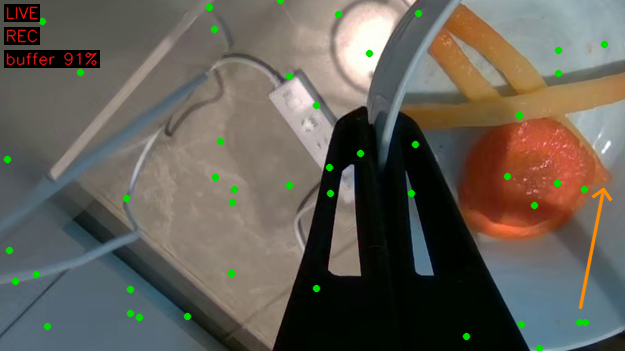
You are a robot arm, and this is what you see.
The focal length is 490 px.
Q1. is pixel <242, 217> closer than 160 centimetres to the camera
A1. yes

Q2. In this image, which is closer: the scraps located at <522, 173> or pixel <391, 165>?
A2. pixel <391, 165>

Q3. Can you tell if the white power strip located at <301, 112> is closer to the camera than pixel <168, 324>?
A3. yes

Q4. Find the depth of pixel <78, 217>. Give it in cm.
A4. 92.4

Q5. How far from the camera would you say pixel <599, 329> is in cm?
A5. 18.0

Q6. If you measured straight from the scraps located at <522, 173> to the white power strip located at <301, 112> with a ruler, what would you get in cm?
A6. 55.4

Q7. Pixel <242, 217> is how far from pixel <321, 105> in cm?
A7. 26.1

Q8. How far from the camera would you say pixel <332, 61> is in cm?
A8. 71.9

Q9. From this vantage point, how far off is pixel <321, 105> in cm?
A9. 73.9

